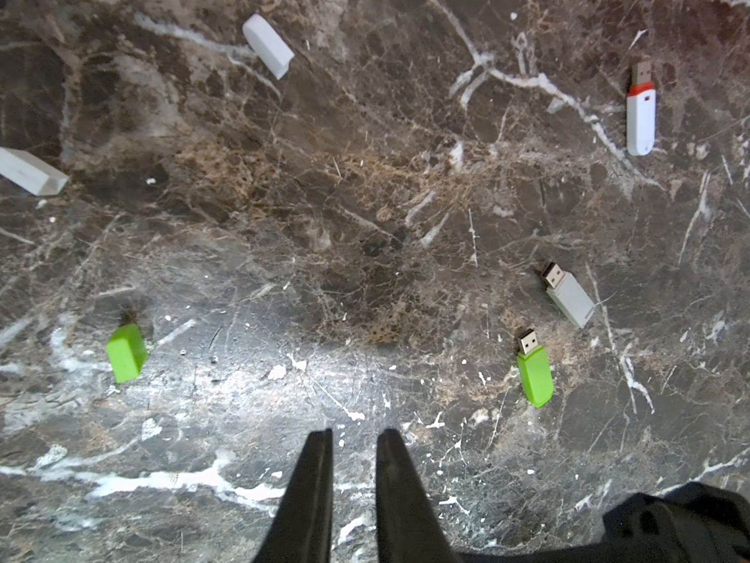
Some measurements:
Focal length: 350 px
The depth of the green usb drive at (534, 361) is two hundred thirty-four millimetres.
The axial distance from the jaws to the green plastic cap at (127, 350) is forty-seven millimetres.
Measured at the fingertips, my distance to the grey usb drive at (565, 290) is two hundred millimetres.
